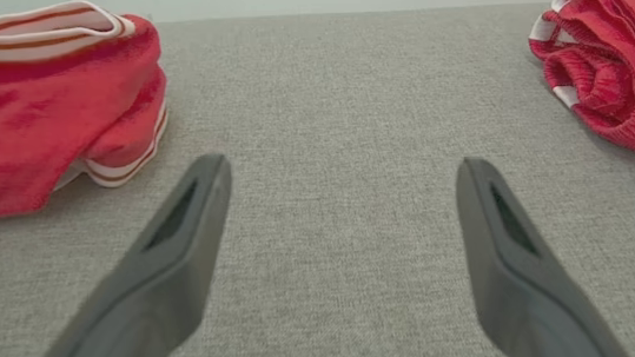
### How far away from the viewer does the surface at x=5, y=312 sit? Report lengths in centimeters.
around 21.1 centimeters

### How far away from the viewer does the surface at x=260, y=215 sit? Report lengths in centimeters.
around 24.2 centimeters

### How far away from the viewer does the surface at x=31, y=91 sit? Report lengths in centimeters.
around 23.2 centimeters

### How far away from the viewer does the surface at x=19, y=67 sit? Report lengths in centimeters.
around 23.4 centimeters

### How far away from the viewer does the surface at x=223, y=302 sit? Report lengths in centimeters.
around 21.2 centimeters

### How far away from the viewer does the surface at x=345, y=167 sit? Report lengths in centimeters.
around 26.4 centimeters

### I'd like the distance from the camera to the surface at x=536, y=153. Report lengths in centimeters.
around 27.1 centimeters

